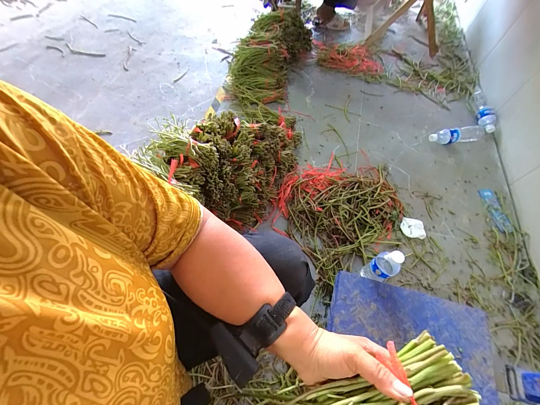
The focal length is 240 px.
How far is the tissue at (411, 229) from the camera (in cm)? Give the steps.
Edge pixels: (400, 228), (424, 228)
Physical size ≈ 8.8 cm
Size in the image = 424 − 400 = 24 px
Depth = focal length × physical size ÷ size in the image = 240 × 8.8 ÷ 24 = 88.0 cm
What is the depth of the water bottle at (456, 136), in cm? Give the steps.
Edge pixels: (428, 138), (485, 132)
Physical size ≈ 25.3 cm
Size in the image = √((485 − 428)² + (138 − 132)²) = 57 px
Depth = focal length × physical size ÷ size in the image = 240 × 25.3 ÷ 57 = 106.5 cm
